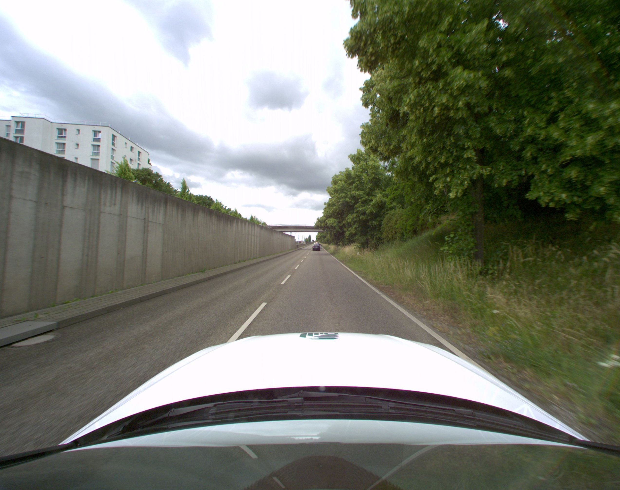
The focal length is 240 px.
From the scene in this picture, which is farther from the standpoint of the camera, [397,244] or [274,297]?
[397,244]

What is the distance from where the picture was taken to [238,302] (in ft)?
21.0

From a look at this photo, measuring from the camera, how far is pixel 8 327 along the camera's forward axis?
165 inches

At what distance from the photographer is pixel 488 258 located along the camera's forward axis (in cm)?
625

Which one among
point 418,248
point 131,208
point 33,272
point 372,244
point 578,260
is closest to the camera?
point 578,260

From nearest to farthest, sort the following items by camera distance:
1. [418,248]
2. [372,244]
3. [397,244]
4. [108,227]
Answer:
[108,227]
[418,248]
[397,244]
[372,244]

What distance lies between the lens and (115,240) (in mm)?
6981

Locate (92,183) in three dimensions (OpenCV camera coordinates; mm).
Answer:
(-5619, -1571, 6238)

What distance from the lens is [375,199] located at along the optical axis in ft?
60.0

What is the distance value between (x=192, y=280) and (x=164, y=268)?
1091 mm

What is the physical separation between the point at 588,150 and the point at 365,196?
1555 centimetres

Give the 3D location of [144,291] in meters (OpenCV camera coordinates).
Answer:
(-5.01, 1.37, 7.26)

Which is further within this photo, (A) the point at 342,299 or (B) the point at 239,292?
(B) the point at 239,292

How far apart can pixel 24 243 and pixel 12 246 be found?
21 centimetres

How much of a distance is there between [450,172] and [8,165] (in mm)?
8892

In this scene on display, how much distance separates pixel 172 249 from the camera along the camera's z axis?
973cm

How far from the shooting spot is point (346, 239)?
3259cm

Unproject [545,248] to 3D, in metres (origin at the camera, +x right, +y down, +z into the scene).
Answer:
(5.56, 0.07, 5.42)

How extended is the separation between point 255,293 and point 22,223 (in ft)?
16.9

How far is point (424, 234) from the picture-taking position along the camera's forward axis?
41.3 feet

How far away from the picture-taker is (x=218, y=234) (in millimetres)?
14113

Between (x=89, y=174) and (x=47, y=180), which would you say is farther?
(x=89, y=174)

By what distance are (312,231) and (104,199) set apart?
203ft
